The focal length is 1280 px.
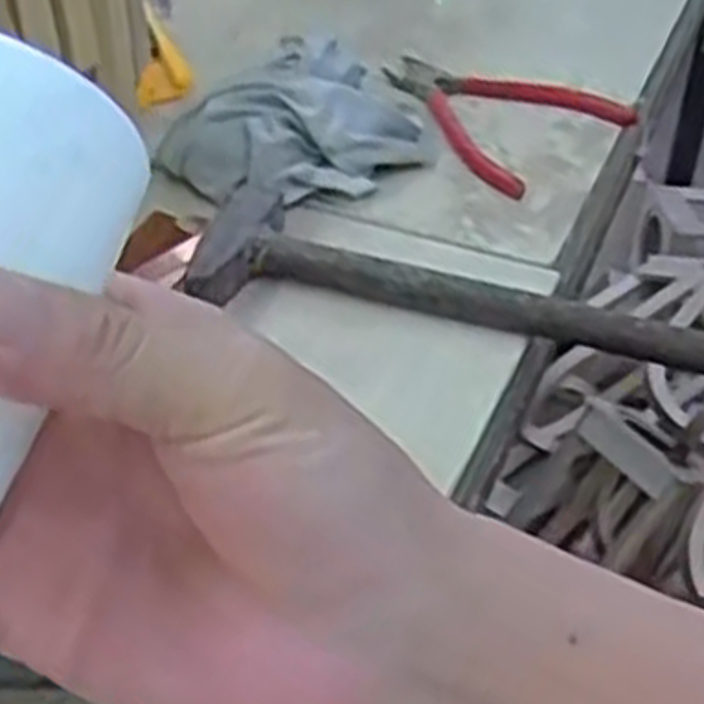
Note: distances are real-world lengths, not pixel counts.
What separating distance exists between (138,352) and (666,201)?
4.864 feet

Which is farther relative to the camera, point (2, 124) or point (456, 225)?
point (456, 225)

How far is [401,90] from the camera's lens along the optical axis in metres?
0.779

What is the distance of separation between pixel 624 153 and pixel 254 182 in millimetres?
232

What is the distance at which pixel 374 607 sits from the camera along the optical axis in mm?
234

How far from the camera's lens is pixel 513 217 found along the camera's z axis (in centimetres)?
68.4

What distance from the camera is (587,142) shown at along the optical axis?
741 millimetres

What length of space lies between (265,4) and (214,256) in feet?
1.048

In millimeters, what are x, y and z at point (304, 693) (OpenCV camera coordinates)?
(-9, 63, 241)

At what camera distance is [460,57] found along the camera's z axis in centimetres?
84.4

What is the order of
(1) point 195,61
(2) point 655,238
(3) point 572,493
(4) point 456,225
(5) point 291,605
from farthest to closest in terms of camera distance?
(2) point 655,238, (3) point 572,493, (1) point 195,61, (4) point 456,225, (5) point 291,605

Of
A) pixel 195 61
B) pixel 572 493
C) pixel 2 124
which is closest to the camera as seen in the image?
pixel 2 124

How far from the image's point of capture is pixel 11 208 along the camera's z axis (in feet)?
0.702

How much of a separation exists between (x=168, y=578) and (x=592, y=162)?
1.749 ft

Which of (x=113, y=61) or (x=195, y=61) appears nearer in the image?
(x=113, y=61)

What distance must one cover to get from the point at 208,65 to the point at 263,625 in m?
0.610

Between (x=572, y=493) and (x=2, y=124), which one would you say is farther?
(x=572, y=493)

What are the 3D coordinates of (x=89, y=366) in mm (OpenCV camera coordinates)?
(-44, 2, 211)

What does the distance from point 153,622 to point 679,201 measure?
1.462 meters

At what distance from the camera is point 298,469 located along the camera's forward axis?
0.221 m

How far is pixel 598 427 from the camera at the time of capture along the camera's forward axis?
1233 millimetres

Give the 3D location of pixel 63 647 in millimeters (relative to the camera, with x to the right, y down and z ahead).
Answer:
(-56, 57, 249)

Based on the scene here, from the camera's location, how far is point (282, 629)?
23.6 centimetres
